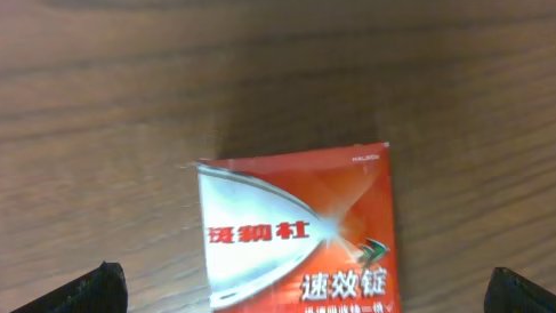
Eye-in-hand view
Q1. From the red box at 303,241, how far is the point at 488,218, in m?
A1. Close to 0.088 m.

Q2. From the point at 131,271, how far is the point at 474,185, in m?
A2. Close to 0.156 m.

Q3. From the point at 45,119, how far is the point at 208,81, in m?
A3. Close to 0.075 m.

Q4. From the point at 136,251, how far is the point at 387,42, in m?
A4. Close to 0.144 m.

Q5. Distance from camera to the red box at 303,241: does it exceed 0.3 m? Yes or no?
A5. no

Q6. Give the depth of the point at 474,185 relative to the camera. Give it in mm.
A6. I'd estimate 156 mm.

